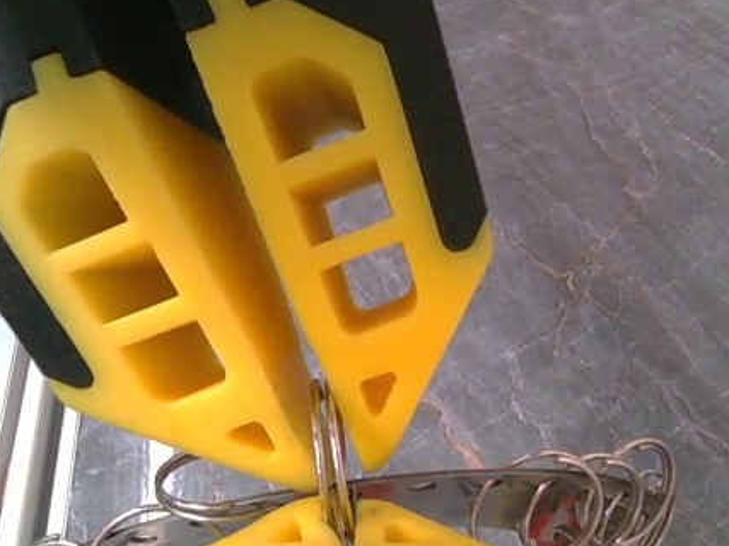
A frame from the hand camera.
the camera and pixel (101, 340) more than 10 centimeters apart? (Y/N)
N
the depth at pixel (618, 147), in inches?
14.8 inches
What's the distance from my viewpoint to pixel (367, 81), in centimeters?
7.5 centimeters
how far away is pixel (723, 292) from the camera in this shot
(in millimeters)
315 millimeters
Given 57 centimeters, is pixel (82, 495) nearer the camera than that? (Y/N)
Y
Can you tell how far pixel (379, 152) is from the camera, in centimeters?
7.8 centimeters
